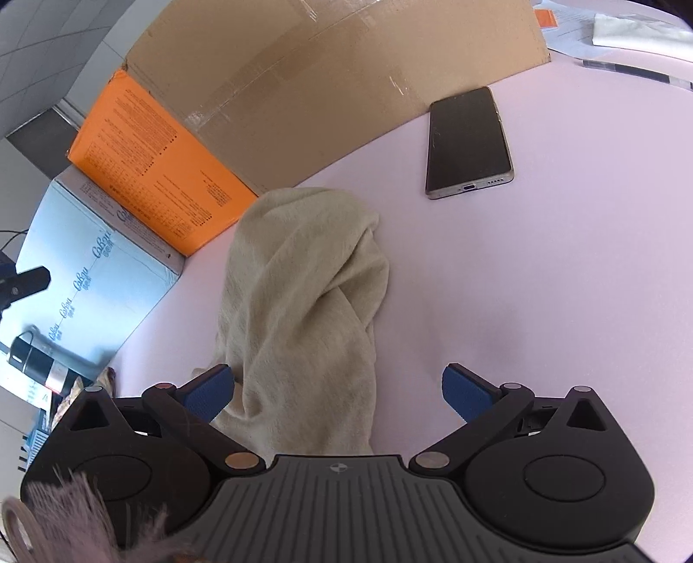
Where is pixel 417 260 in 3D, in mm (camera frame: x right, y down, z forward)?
(55, -20, 215)

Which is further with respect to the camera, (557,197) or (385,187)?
(385,187)

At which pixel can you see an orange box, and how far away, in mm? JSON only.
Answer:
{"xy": [156, 169], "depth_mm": 381}

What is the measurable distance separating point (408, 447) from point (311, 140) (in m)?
0.326

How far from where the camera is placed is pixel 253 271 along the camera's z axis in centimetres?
24.4

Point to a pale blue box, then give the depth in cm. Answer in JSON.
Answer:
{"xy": [87, 282], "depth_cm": 43.2}

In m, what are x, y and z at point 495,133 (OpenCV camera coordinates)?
(0.132, -0.130, 0.223)

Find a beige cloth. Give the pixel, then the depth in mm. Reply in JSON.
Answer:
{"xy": [302, 303], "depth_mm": 191}

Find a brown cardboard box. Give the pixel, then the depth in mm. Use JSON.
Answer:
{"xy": [328, 78], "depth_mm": 284}

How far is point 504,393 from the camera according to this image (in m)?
0.085

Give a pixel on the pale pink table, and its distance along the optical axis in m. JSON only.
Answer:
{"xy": [541, 282], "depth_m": 0.152}

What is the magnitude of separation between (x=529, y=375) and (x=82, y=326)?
67.6 centimetres

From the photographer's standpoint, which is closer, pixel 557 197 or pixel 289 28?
pixel 557 197

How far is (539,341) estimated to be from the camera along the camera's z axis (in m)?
0.137

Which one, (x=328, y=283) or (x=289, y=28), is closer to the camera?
(x=328, y=283)

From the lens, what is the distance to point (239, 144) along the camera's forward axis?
1.128ft

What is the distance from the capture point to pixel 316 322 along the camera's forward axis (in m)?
0.188

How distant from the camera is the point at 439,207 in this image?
0.749 ft

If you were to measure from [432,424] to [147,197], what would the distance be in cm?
47.8

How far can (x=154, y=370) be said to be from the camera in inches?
14.86

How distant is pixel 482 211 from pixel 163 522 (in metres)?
0.228

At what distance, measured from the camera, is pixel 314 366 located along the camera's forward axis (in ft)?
0.570

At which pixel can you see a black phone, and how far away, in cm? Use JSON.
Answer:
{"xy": [468, 143], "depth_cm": 23.6}
